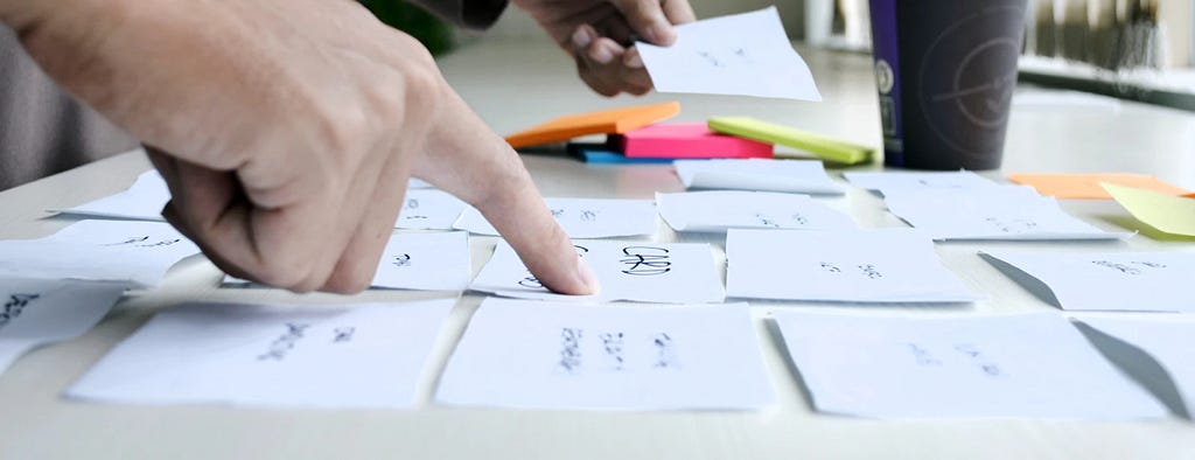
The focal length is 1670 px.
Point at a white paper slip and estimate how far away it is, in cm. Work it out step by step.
Pixel: (956, 369)
Opposite edges: (788, 348), (1164, 409)
Size in the image = sqrt((1164 - 788)^2 + (409 - 348)^2) = 381 px
Physical size ≈ 9.1 cm
Depth = focal length * physical size / size in the image = 1670 * 9.1 / 381 = 39.9 cm
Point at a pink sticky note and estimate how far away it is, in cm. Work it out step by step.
Pixel: (686, 143)
Opposite edges: (612, 139), (770, 147)
Size in the image = sqrt((770 - 612)^2 + (147 - 139)^2) = 158 px
Physical size ≈ 6.7 cm
Depth = focal length * physical size / size in the image = 1670 * 6.7 / 158 = 70.8 cm
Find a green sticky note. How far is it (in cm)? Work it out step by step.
Pixel: (792, 139)
Opposite edges: (710, 119), (869, 157)
Size in the image = sqrt((869 - 710)^2 + (157 - 119)^2) = 163 px
Physical size ≈ 6.8 cm
Depth = focal length * physical size / size in the image = 1670 * 6.8 / 163 = 69.7 cm
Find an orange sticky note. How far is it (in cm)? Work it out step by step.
Pixel: (594, 123)
Opposite edges: (507, 140), (679, 107)
Size in the image = sqrt((679 - 507)^2 + (140 - 107)^2) = 175 px
Physical size ≈ 7.4 cm
Depth = focal length * physical size / size in the image = 1670 * 7.4 / 175 = 70.6 cm
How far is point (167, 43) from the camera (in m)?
0.369
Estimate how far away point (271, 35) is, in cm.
38.1
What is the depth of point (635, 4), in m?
0.663
